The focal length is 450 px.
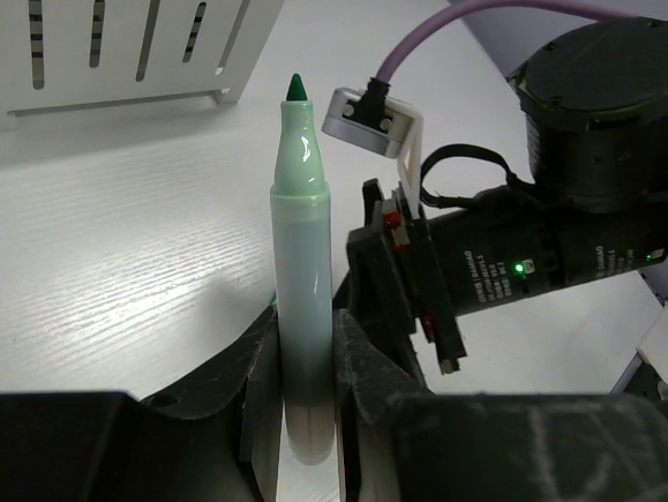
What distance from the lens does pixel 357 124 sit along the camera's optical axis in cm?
21.9

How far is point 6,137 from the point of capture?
11.09 inches

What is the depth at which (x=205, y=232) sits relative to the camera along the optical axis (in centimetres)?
32.1

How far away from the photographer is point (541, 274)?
0.736 ft

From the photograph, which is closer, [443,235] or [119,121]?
[443,235]

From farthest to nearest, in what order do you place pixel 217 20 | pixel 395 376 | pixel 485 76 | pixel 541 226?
pixel 485 76 > pixel 217 20 > pixel 541 226 > pixel 395 376

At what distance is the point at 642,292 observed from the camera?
0.60 meters

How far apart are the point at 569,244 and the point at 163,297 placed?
23.4 cm

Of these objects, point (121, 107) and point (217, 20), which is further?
point (121, 107)

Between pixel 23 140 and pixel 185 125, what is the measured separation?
11.0 centimetres

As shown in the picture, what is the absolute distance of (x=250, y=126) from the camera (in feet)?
1.27

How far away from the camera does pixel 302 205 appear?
0.10 m

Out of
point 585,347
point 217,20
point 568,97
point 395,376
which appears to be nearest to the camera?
point 395,376

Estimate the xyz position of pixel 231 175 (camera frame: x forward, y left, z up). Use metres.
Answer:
(0.354, 0.080, 0.058)

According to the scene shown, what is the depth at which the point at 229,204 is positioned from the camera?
1.119 feet

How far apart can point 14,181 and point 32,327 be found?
0.309ft

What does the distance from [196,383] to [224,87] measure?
0.33 m

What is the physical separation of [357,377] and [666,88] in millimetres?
151

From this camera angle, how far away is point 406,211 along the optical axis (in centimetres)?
22.2

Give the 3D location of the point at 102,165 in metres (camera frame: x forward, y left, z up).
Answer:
(0.305, 0.158, 0.058)

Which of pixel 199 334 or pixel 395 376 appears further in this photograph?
pixel 199 334

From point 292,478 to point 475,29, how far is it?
78.7 cm

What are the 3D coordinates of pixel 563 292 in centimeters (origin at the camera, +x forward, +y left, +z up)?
(50.9, -25.9, -4.7)
